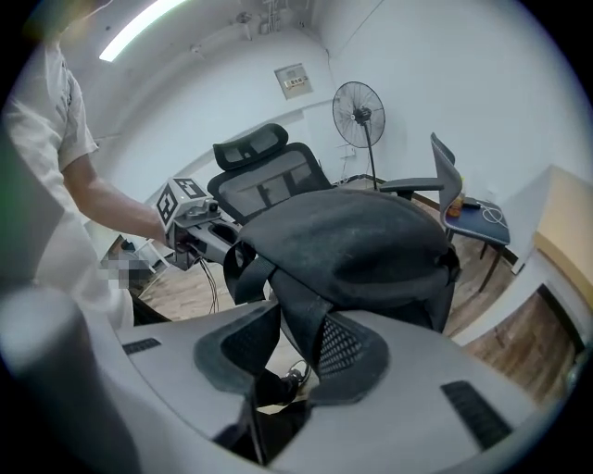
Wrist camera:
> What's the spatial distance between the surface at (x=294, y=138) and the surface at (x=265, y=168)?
78.8 in
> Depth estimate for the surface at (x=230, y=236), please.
9.8 in
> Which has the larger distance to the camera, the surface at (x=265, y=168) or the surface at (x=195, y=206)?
The surface at (x=265, y=168)
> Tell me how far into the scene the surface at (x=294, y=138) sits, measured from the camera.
81.5 in
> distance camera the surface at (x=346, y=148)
87.1 in
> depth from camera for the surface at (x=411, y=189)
16.5 in
